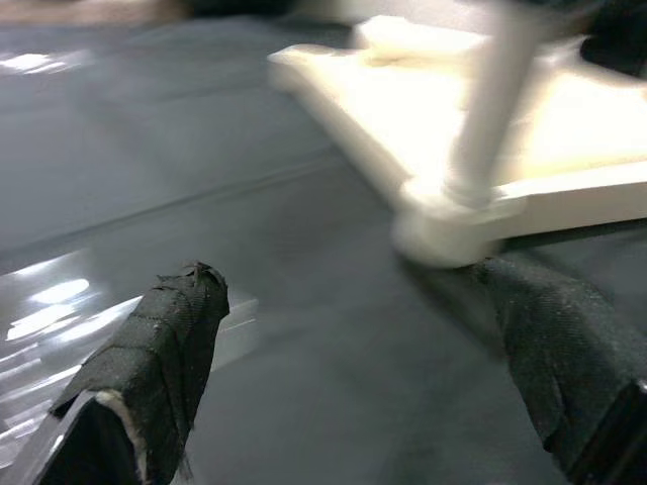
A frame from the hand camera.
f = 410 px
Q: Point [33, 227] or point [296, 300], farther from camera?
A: Point [33, 227], I'd say.
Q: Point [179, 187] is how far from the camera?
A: It's 30.1 centimeters away.
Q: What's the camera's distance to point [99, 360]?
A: The camera is 6.4 centimeters from point [99, 360].
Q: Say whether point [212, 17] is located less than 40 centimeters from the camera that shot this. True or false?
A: False
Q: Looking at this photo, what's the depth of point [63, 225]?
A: 25.2 centimeters.
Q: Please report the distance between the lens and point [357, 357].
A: Point [357, 357] sits about 18.7 centimeters away.
